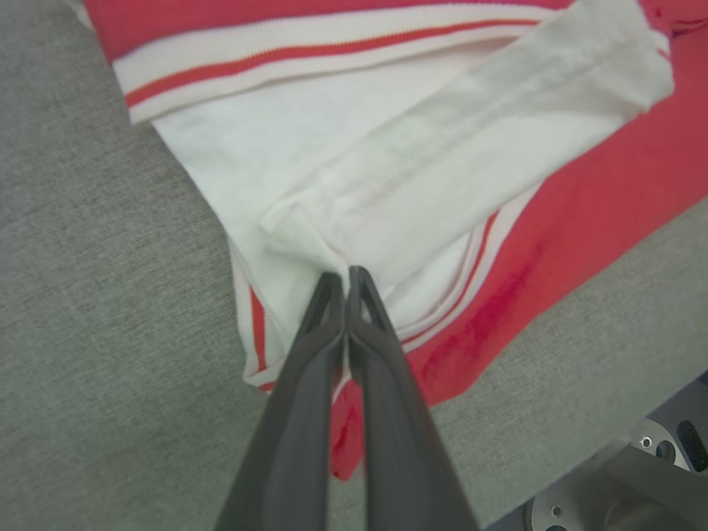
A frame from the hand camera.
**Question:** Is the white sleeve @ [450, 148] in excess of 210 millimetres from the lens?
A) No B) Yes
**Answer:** A) No

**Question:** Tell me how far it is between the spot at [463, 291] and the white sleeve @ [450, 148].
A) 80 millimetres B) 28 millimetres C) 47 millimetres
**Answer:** C) 47 millimetres

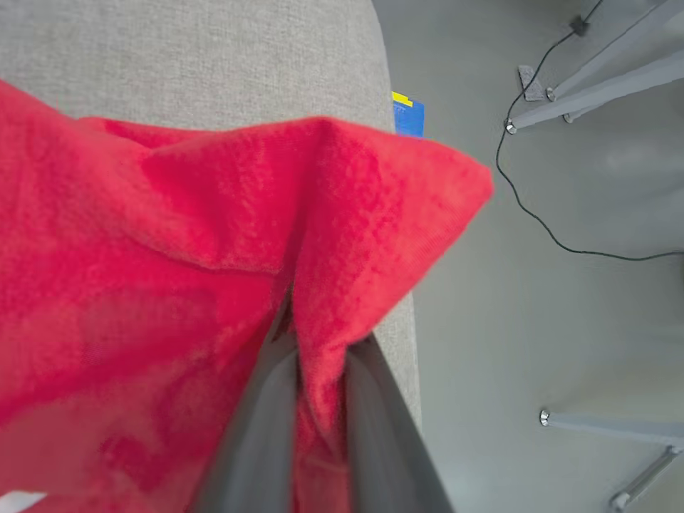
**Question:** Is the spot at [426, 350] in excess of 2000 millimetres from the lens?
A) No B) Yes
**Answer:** A) No

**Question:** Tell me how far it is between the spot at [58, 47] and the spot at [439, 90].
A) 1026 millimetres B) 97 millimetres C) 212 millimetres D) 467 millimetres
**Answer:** A) 1026 millimetres

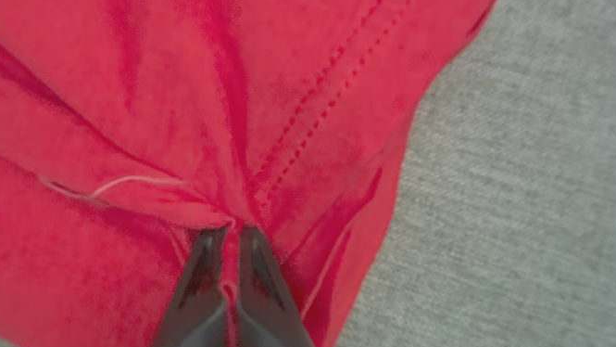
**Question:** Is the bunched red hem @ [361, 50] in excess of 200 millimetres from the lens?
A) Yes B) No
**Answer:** B) No

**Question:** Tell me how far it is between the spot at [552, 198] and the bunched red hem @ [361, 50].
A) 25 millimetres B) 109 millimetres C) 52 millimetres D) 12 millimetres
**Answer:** C) 52 millimetres

